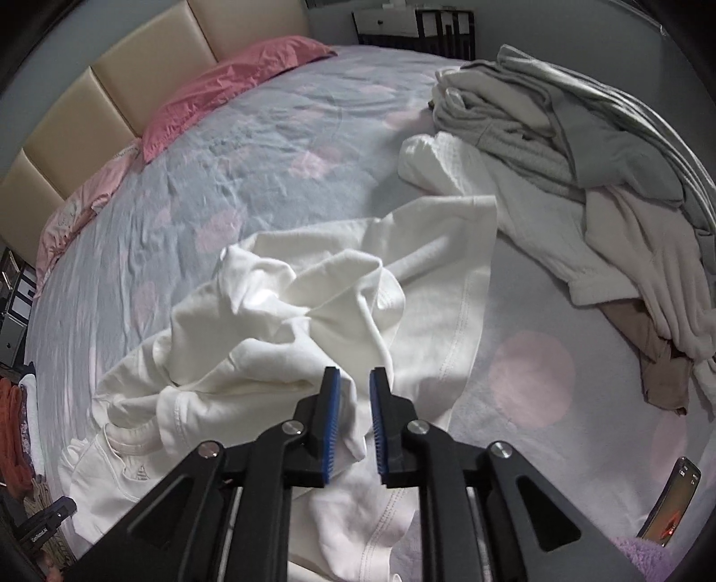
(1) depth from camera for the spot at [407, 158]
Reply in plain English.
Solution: That's 9.3 inches.
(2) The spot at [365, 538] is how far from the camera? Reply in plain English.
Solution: 5.0 inches.
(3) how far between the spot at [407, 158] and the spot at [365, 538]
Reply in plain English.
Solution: Approximately 12.3 inches.
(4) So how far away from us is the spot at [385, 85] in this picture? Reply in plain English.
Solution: 16.2 inches, roughly.
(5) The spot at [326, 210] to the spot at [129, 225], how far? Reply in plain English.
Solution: They're about 18.5 inches apart.
